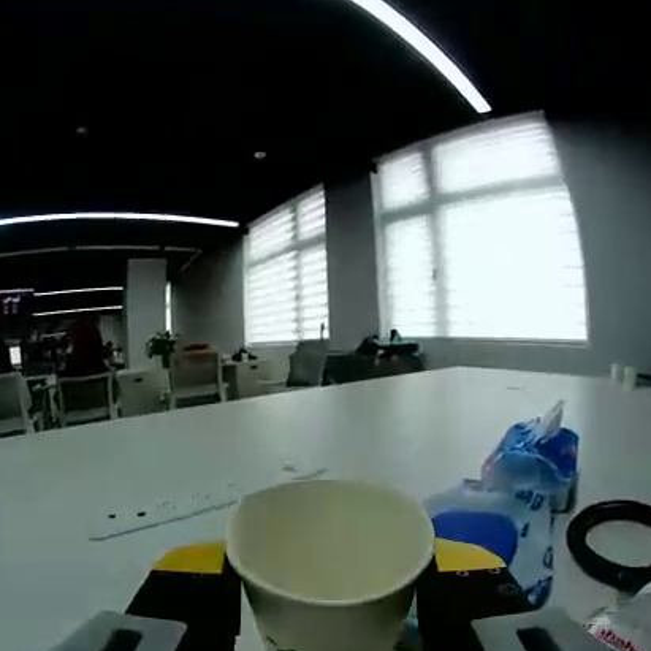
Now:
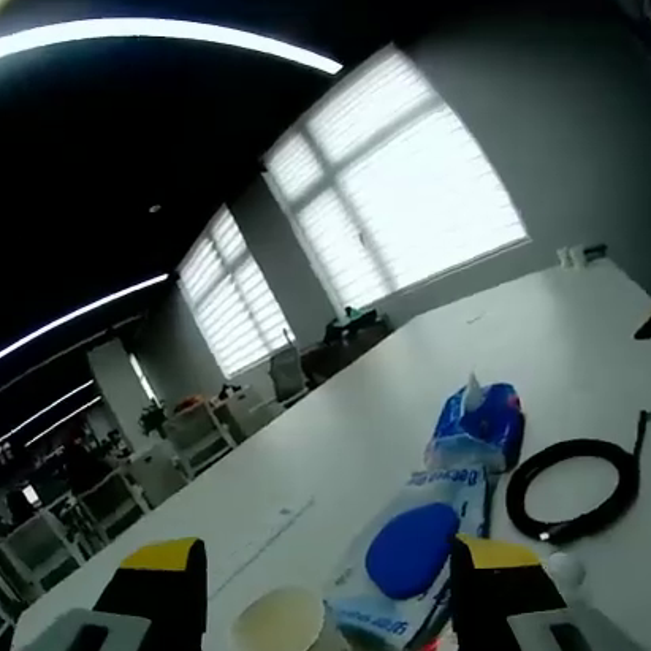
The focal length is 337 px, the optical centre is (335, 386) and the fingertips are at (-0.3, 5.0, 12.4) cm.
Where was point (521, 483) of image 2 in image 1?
[582, 527]
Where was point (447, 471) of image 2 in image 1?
[510, 487]
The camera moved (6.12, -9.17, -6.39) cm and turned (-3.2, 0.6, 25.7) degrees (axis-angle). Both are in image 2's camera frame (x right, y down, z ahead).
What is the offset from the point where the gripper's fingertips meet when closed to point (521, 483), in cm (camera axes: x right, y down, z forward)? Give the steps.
In image 1: (582, 527)
Lens distortion: too large to triangulate
Depth by eye ≈ 28.6 cm
Right of the camera ≈ 18.4 cm
Down from the camera ≈ 9.6 cm
From the fingertips = (right, down, depth) - fingertips = (18.4, 9.6, 28.6) - (-0.3, 5.0, 12.4) = (18.7, 4.6, 16.2) cm
Between the fingers? no
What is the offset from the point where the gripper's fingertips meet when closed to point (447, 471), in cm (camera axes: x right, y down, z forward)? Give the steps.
In image 1: (510, 487)
Lens distortion: significant, but it mostly cancels in the depth
Corrected for the turn = (510, 487) rotated by (3.2, -0.6, -25.7) degrees = (526, 384)
Disparity in y = 384 - 471 = -87 px
Pixels from centre = 384 - 386 = -2 px
Depth = (focal length * move down - pixels from centre * move ahead) / disparity = (337 * (-9.17) - (-2) * (-6.39)) / (-87) = (-3090.29 - 12.78) / (-87) = -3103.07 / (-87) = 35.7 cm
Right of the camera ≈ 12.6 cm
Down from the camera ≈ 9.5 cm
From the fingertips = (right, down, depth) - fingertips = (12.6, 9.5, 35.7) - (-0.3, 5.0, 12.4) = (12.9, 4.5, 23.3) cm
Between the fingers? no
